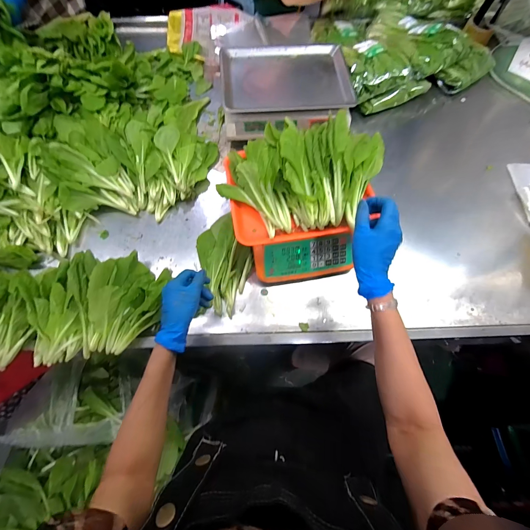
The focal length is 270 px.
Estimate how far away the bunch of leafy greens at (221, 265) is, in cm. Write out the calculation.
Edges: (207, 229), (232, 315)
Actual size ≈ 19.9 cm
Size in the image = √((232 − 207)² + (315 − 229)²) = 90 px
Depth = focal length × actual size ÷ size in the image = 270 × 19.9 ÷ 90 = 59.7 cm
